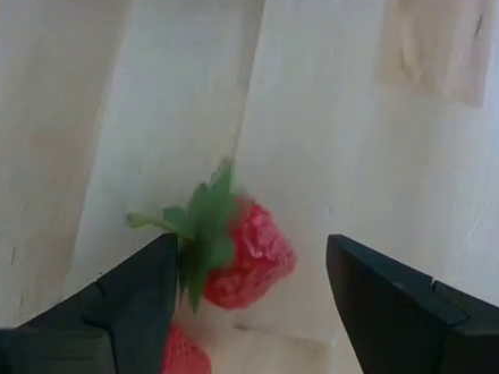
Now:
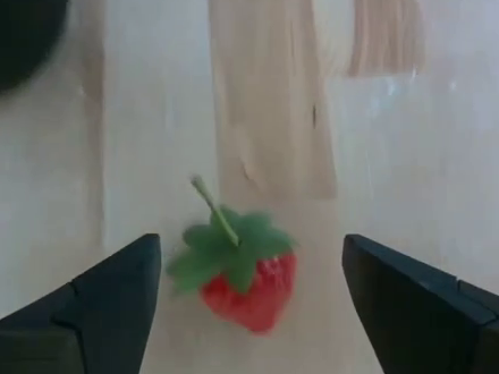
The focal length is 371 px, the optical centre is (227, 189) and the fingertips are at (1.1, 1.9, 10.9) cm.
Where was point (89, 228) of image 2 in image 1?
[235, 74]
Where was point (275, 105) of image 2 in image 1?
[444, 2]
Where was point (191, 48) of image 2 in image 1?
out of view
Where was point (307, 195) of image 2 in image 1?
[454, 100]
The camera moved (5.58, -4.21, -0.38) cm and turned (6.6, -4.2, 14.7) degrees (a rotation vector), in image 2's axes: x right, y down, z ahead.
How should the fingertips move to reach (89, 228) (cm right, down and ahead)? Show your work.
In image 1: (235, 74)
Lens distortion: small
Corrected for the turn = (235, 74) rotated by (-6.6, 4.2, -14.7) degrees = (238, 117)
Disparity in x = 238 - 89 = 149 px
Pixels from centre = 238 - 227 = 11 px
Depth = (focal length × move right - pixels from centre × move ahead) / disparity = (371 × 5.58 - 11 × (-0.38)) / 149 = (2070.18 - (-4.18)) / 149 = 2074.36 / 149 = 13.9 cm
Right of the camera = (x - centre x) × depth / focal length = (89 - 227) × 13.9 / 371 = -5.2 cm
Down from the camera = (y - centre y) × depth / focal length = (228 - 189) × 13.9 / 371 = 1.5 cm
Offset = (right, down, depth) - fingertips = (-5.2, 1.5, 13.9) - (1.1, 1.9, 10.9) = (-6.3, -0.4, 3.0) cm
Is that point where the fingertips would close? no
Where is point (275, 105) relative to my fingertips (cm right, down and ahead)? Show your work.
In image 1: (444, 2)
Lens distortion: small
Corrected for the turn = (444, 2) rotated by (-6.6, 4.2, -14.7) degrees = (418, -4)
Disparity in x = 418 - 275 = 143 px
Pixels from centre = 418 - 227 = 191 px
Depth = (focal length × move right - pixels from centre × move ahead) / disparity = (371 × 5.58 - 191 × (-0.38)) / 143 = (2070.18 - (-72.58)) / 143 = 2142.76 / 143 = 15.0 cm
Right of the camera = (x - centre x) × depth / focal length = (275 - 227) × 15.0 / 371 = 1.9 cm
Down from the camera = (y - centre y) × depth / focal length = (105 - 189) × 15.0 / 371 = -3.4 cm
Offset = (right, down, depth) - fingertips = (1.9, -3.4, 15.0) - (1.1, 1.9, 10.9) = (0.8, -5.3, 4.1) cm
Is that point where the fingertips would close? no
